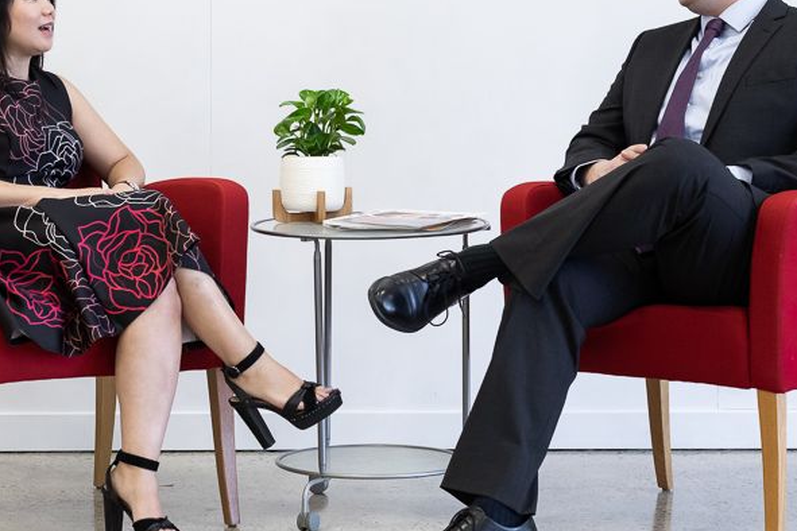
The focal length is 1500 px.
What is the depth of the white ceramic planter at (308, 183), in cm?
308.2
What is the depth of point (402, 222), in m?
3.023
